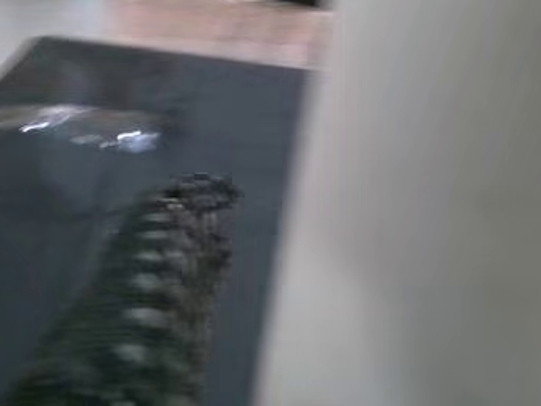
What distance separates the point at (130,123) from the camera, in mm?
About 562 mm.
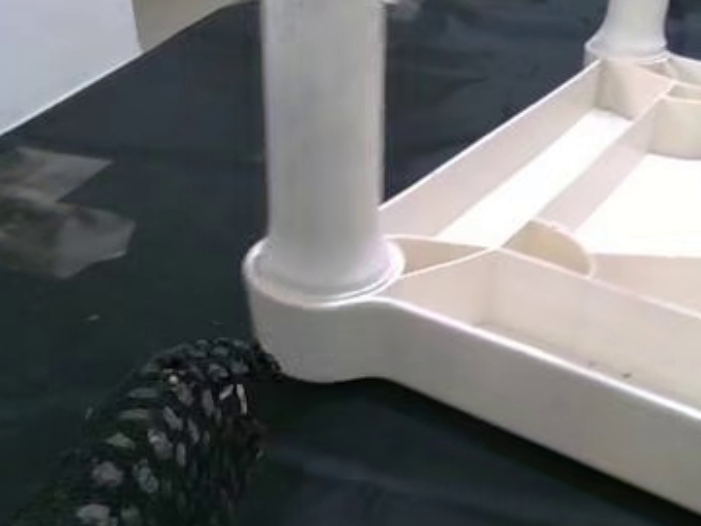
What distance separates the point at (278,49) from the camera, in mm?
About 218 mm.
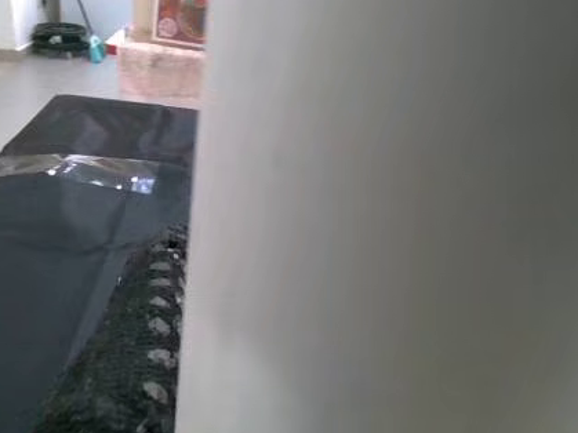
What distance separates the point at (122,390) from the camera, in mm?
About 67 mm.
